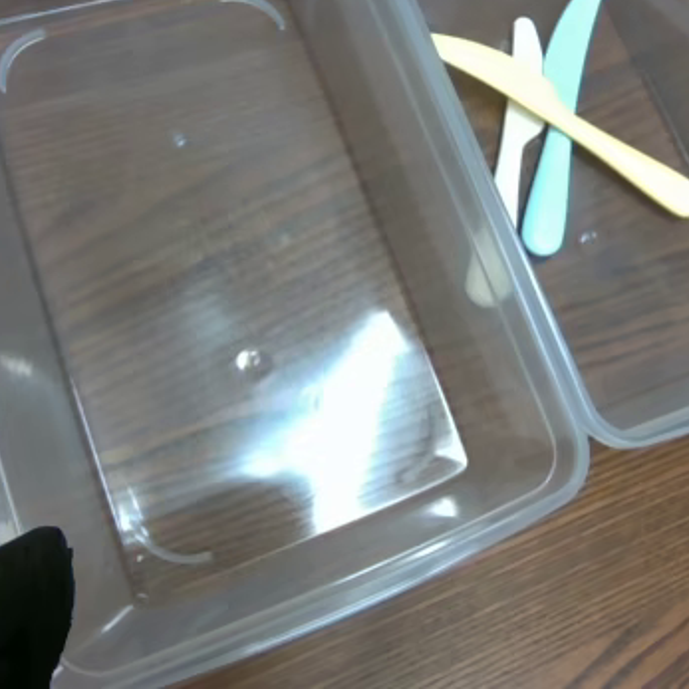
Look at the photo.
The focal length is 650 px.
- Scanning the camera image from right to left, does the light blue knife at (574,30) show up later than the gripper?
- no
- To retreat from the light blue knife at (574,30), should a gripper at the image's centre head left or right in the picture?
- left
